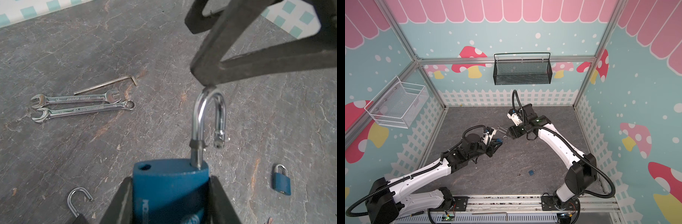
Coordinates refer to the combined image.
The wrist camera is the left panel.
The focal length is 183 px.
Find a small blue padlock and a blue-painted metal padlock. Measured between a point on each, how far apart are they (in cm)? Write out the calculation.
Small blue padlock: at (282, 179), depth ~ 29.6 cm
Blue-painted metal padlock: at (169, 204), depth ~ 8.5 cm
Gap in the image plane ~ 20.5 cm
Depth gap = 29.6 - 8.5 = 21.1 cm
Distance = sqrt(gap in the image plane**2 + depth gap**2) = sqrt(20.5**2 + 21.1**2) = 29.4 cm
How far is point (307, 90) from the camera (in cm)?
43.3
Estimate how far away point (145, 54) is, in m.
0.425
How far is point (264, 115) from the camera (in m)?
0.375
